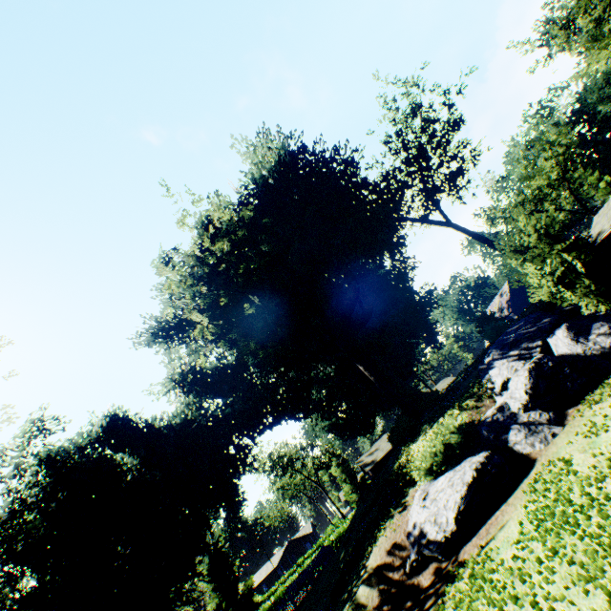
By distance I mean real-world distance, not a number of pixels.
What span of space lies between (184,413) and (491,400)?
28659 mm

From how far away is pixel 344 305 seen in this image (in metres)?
30.6

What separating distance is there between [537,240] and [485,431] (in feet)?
21.5

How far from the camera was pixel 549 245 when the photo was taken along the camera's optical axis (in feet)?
28.2

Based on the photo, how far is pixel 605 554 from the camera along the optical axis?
4.25 m

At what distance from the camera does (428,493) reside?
1026 cm

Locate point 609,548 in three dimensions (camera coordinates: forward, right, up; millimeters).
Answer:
(4238, 4218, -3371)

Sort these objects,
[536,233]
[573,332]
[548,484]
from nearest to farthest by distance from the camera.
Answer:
1. [548,484]
2. [536,233]
3. [573,332]

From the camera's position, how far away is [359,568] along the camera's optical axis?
11.2 m

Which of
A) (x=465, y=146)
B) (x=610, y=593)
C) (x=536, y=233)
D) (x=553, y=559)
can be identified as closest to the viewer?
(x=610, y=593)

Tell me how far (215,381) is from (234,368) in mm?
2307

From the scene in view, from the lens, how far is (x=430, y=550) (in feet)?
28.2

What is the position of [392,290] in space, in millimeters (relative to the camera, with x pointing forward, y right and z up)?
(39031, 11160, 1891)

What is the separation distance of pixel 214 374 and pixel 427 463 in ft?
77.6

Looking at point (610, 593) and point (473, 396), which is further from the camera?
point (473, 396)

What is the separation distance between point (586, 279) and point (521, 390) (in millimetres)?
4847

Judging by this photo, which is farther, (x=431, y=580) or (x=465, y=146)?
(x=465, y=146)

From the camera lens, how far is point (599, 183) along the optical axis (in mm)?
64562

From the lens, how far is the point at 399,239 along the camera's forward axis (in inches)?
1204

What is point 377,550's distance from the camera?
35.2 ft

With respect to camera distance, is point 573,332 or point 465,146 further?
point 465,146

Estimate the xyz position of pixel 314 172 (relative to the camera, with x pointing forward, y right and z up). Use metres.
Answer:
(26.23, 0.78, 11.44)

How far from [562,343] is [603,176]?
80210 mm
